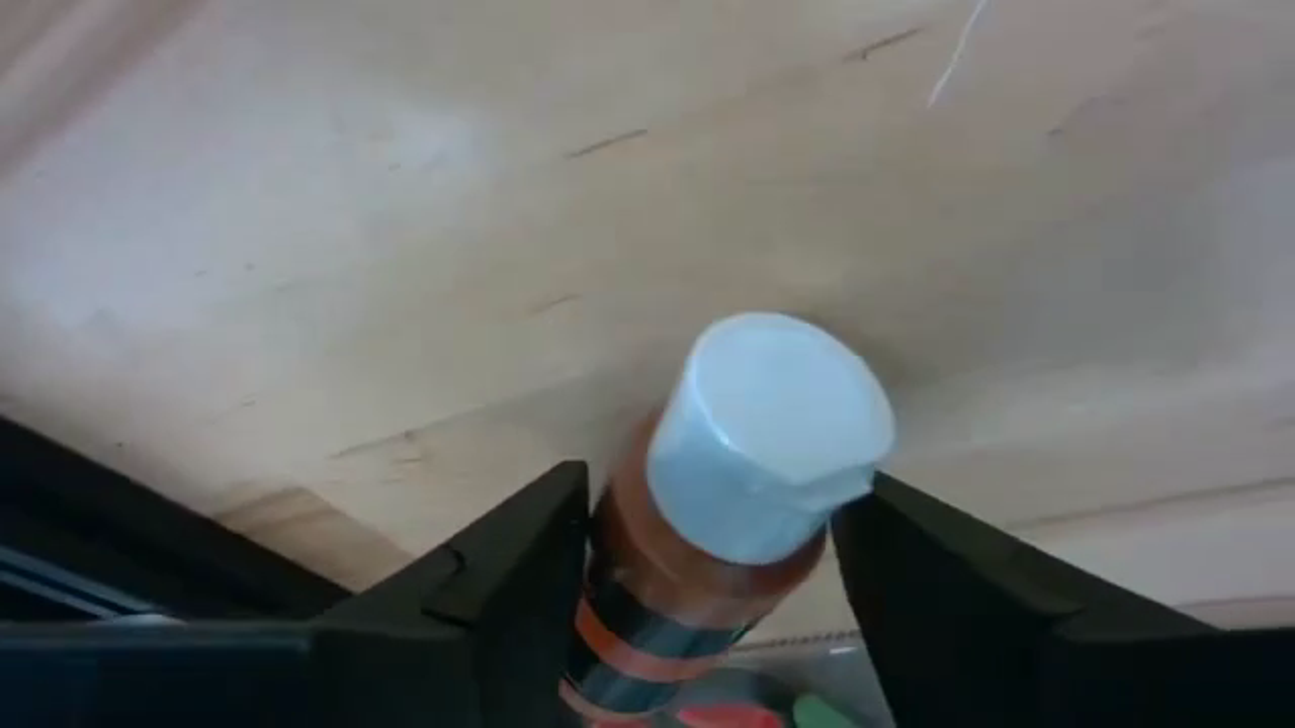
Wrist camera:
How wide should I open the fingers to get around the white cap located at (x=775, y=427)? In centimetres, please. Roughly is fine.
3 centimeters
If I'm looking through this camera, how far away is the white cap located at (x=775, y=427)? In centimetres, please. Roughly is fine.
8 centimeters
